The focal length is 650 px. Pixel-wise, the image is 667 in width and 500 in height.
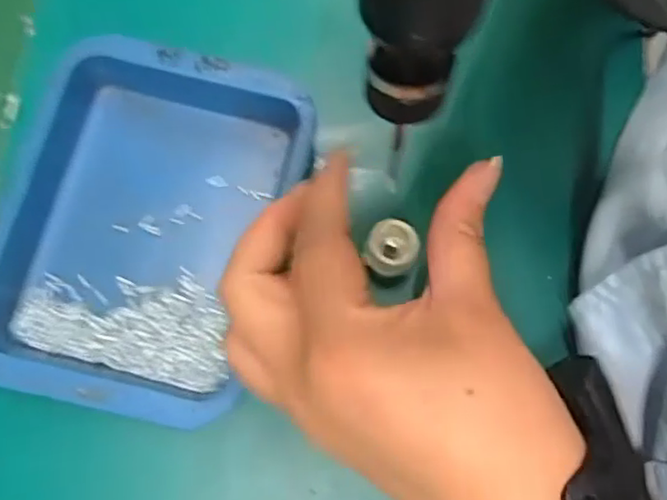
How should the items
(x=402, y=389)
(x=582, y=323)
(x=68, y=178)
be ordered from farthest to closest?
(x=68, y=178), (x=582, y=323), (x=402, y=389)

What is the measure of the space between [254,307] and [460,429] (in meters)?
0.076

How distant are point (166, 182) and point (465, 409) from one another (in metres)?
0.184

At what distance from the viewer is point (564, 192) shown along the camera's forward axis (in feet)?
1.056

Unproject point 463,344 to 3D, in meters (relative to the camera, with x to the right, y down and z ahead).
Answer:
(0.040, 0.029, 0.196)

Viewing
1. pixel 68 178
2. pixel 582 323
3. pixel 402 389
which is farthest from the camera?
pixel 68 178

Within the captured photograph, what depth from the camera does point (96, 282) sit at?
296mm

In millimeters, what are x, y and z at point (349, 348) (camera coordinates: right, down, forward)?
(5, 28, 186)

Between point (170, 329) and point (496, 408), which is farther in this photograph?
point (170, 329)

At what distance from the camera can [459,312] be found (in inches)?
8.11

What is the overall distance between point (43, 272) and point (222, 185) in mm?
88

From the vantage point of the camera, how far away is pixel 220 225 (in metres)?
0.304

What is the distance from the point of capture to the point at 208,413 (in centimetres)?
26.6

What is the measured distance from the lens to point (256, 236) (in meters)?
0.227

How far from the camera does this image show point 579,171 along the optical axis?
319 mm

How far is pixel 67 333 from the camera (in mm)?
290

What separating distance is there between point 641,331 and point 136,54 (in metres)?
0.249

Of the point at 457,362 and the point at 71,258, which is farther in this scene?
the point at 71,258

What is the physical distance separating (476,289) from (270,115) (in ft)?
0.492

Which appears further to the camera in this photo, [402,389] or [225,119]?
[225,119]

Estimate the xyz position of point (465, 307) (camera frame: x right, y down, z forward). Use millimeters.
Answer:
(42, 18, 208)

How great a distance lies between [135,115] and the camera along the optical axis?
12.23 inches

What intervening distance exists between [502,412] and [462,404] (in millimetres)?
12
